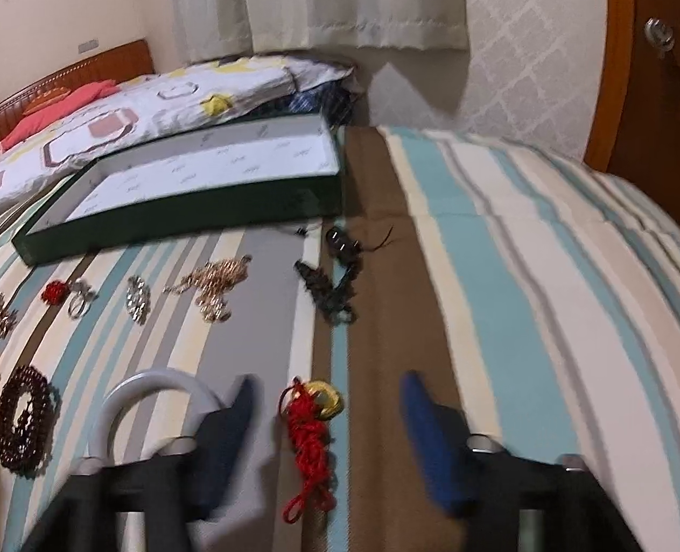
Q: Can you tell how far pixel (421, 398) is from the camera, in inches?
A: Its depth is about 3.8 inches.
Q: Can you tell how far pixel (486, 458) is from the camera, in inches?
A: Its depth is about 2.6 inches.
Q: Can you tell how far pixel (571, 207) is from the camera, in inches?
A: Its depth is about 10.5 inches.
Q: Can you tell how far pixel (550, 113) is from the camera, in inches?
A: Its depth is about 23.5 inches.
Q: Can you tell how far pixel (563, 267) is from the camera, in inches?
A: Its depth is about 7.8 inches.
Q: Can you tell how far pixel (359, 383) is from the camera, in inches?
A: Its depth is about 5.5 inches.
